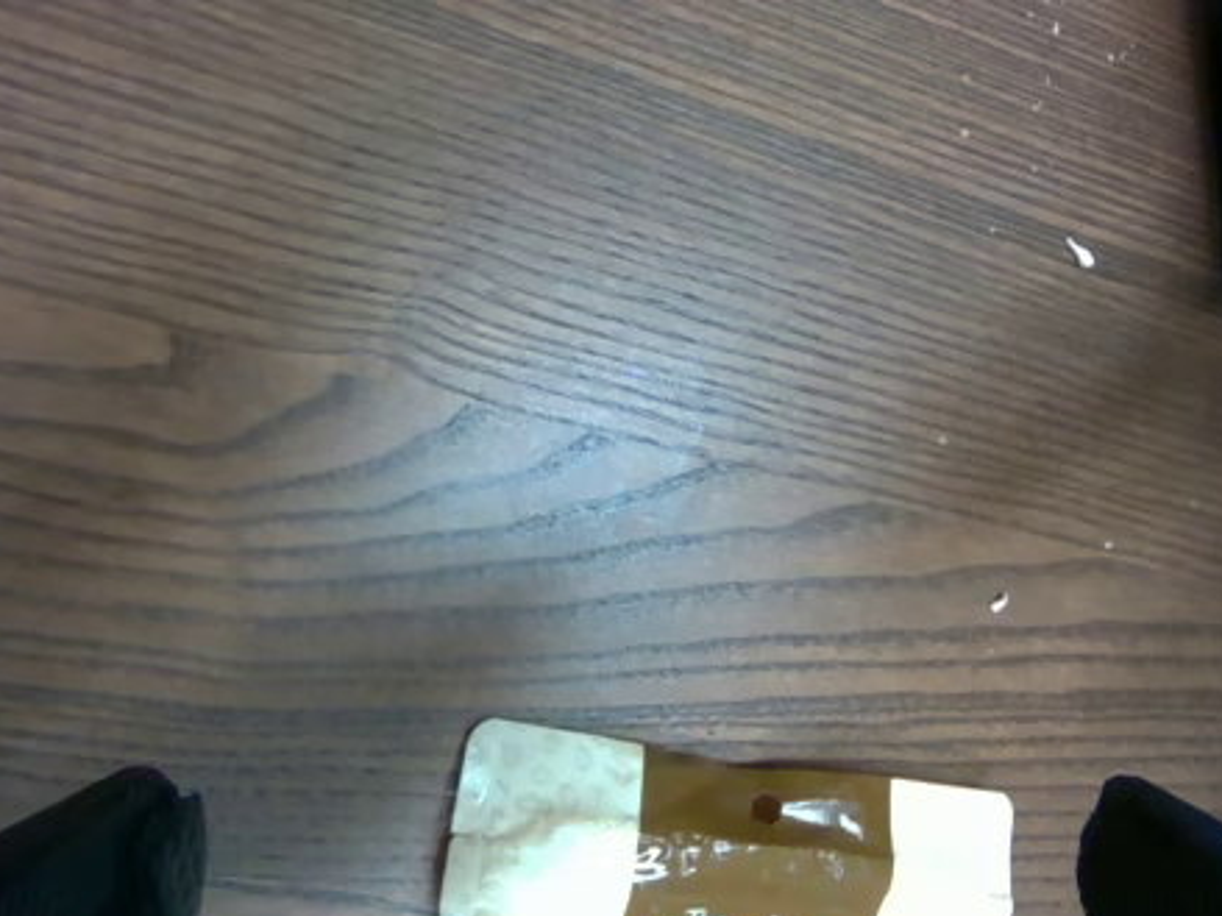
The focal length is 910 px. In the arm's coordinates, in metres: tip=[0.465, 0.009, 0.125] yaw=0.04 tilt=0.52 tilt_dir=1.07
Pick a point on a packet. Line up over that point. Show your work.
Packet: pixel (666, 878)
Spot straight below the gripper: (464, 635)
Gap right in the picture ≈ 0.047 m
Gap up in the picture ≈ -0.058 m
Picture right, in the arm's axes = (cos(yaw), sin(yaw)) = (cos(0.04), sin(0.04)) = (0.999, 0.040)
Picture up, in the arm's axes = (-sin(yaw), cos(yaw)) = (-0.040, 0.999)
Move = gap right × picture right + gap up × picture up = 0.047 × (0.999, 0.040) + (-0.058) × (-0.040, 0.999) = (0.049, -0.056) m
New position = tip + move = (0.465, 0.009) + (0.049, -0.056) = (0.514, -0.047) m
Length of the move = √(0.049² + (-0.056)²) = 0.074 m
Lined up before moving (within 0.02 m)? 0.074 ≥ 0.02, so no
